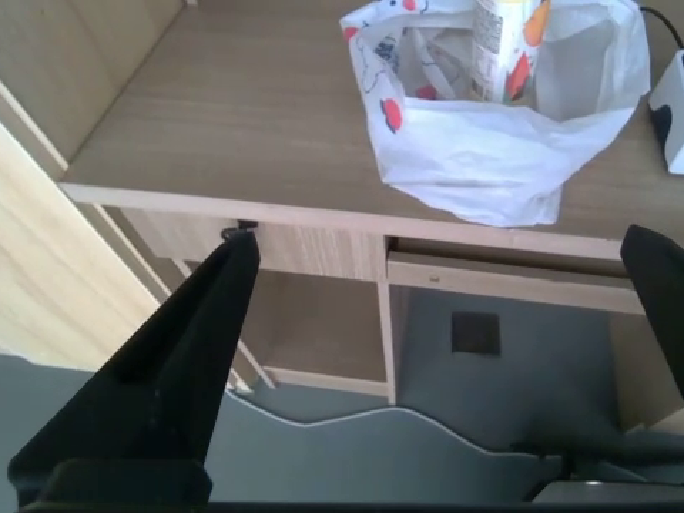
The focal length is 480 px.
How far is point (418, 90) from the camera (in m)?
0.522
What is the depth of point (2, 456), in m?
1.013
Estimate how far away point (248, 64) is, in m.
0.561
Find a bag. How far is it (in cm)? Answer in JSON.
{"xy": [495, 121], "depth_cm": 37.5}
